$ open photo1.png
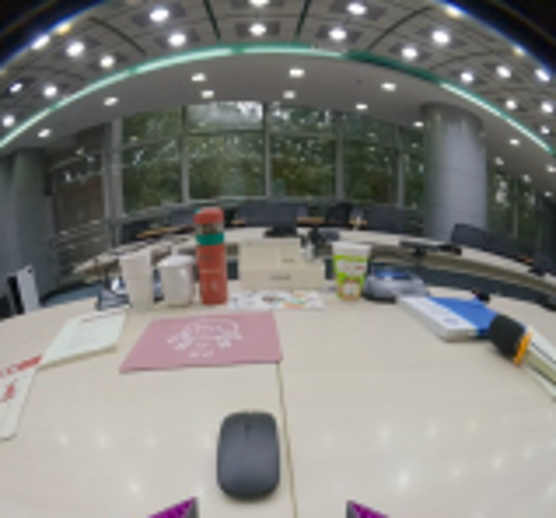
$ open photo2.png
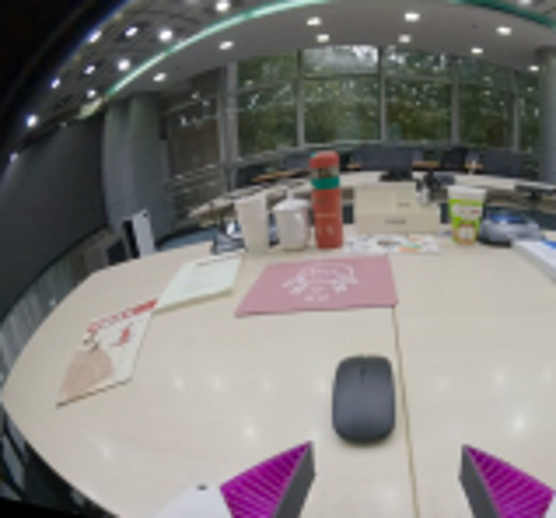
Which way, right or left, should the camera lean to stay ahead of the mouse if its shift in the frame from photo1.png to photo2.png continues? right
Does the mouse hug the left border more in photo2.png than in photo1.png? no
